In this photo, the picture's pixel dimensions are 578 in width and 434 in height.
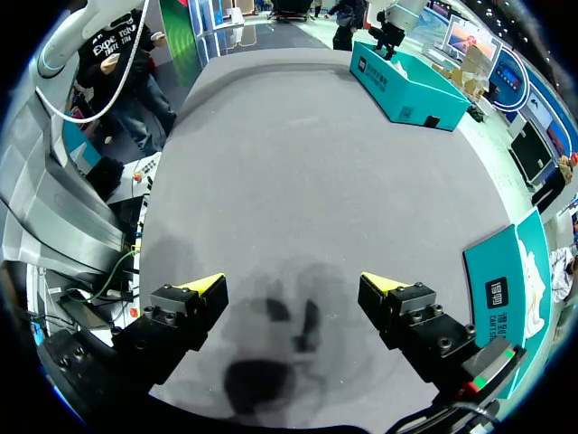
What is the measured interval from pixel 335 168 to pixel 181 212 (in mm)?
301

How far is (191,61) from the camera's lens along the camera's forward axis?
103.39 inches

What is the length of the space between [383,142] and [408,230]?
0.219 metres

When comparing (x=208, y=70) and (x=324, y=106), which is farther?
(x=208, y=70)

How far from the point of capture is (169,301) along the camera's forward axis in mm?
64

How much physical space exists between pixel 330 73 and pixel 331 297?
70.7 centimetres

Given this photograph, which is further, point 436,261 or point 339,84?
point 339,84

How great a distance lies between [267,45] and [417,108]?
3.946 metres

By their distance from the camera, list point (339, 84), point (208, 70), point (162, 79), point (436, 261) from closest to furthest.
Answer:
1. point (436, 261)
2. point (339, 84)
3. point (208, 70)
4. point (162, 79)

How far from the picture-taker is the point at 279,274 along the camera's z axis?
10.46 inches

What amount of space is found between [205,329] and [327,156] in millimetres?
353

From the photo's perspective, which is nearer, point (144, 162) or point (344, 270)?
point (344, 270)

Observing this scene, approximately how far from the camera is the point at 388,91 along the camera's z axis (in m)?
0.410

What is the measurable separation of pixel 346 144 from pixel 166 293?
40.5 cm

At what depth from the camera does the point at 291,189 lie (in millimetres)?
332

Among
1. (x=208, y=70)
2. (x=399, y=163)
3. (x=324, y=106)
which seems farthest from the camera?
(x=208, y=70)

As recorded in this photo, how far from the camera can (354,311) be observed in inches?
9.41

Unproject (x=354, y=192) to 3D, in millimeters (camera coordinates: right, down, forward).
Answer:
(111, -29, 332)

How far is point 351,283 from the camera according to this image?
259 millimetres

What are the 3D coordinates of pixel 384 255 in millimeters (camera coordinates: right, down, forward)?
(147, 76, 278)

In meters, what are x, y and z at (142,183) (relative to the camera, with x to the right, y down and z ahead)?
(-0.616, -0.102, 0.602)

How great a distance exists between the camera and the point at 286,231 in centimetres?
29.6

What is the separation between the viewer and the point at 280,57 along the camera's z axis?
0.660m
